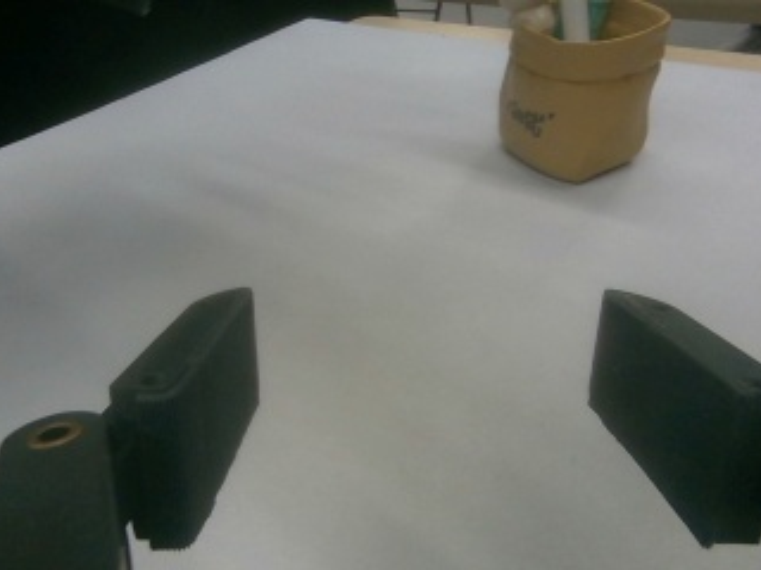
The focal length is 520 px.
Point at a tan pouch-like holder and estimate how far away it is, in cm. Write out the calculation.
Location: (576, 89)
Edge pixels: (507, 71), (647, 100)
Span in the image = √((647 − 507)² + (100 − 71)²) = 143 px
Actual span ≈ 7.3 cm
Distance = focal length × actual span / span in the image = 520 × 7.3 / 143 = 26.5 cm
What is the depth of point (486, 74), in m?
0.423
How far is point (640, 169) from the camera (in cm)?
29.4
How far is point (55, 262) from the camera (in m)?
0.294
